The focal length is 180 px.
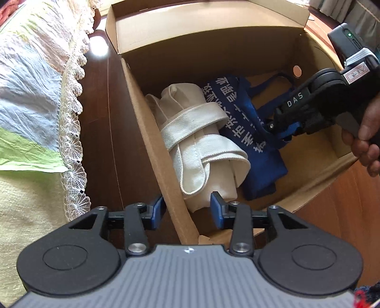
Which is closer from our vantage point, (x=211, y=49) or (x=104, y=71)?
(x=211, y=49)

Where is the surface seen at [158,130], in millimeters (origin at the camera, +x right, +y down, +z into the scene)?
(-35, -27, 187)

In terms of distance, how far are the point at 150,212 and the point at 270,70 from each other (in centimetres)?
32.4

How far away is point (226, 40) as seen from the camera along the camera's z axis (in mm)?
204

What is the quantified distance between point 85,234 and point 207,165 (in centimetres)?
13.7

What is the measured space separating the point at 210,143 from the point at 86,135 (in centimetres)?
45.8

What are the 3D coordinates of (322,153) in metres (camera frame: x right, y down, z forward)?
(0.238, -0.006, 0.257)

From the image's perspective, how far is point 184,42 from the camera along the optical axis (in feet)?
0.624

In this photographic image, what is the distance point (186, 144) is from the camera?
19.2cm

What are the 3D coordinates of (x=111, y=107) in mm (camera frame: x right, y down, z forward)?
(-256, -155, 513)

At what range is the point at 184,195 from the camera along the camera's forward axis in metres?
0.166

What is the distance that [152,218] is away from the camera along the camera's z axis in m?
0.096

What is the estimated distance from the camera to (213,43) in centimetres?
20.5

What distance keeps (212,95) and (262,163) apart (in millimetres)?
122

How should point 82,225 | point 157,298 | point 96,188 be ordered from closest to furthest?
point 157,298 < point 82,225 < point 96,188

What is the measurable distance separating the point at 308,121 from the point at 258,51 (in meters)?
0.160

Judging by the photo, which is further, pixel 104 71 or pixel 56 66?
pixel 104 71

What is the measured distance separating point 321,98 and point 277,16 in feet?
0.824

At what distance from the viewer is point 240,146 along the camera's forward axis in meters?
0.226

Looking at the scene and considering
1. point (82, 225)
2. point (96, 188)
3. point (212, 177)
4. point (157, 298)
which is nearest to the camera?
point (157, 298)

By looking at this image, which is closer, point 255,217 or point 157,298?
point 157,298

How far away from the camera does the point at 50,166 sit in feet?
0.577

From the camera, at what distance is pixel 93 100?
52.5cm
